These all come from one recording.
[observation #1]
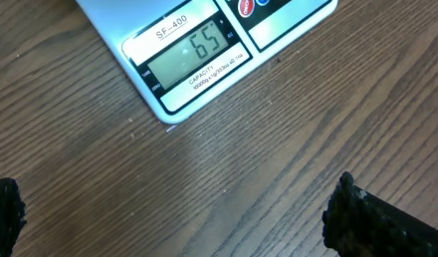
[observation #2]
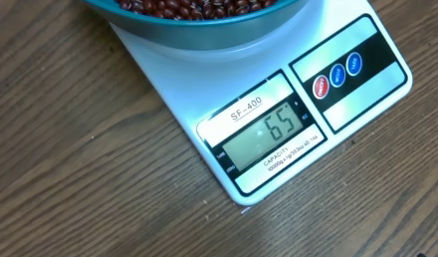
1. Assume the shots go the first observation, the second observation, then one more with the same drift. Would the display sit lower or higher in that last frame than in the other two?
lower
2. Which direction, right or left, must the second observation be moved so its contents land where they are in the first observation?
left
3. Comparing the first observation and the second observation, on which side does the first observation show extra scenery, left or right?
right
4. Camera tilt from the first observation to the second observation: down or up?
up
